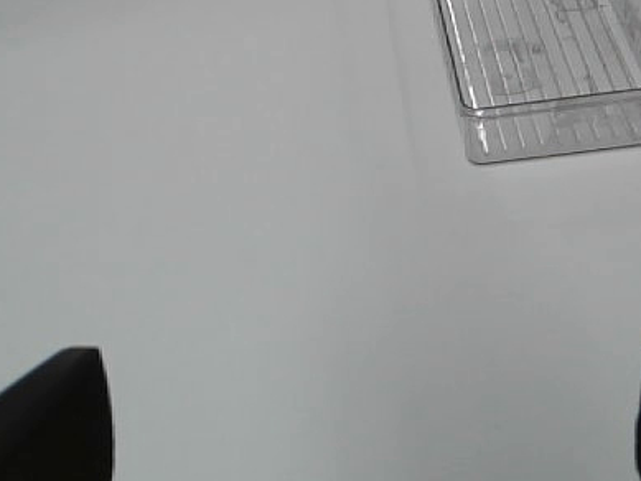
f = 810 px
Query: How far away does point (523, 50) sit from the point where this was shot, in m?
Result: 0.524
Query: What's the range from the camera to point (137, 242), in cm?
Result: 46.4
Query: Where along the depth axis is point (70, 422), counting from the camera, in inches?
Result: 4.3
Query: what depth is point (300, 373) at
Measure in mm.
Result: 403
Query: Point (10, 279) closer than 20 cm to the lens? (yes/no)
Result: no
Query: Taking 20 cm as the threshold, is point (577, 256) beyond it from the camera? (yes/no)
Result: yes
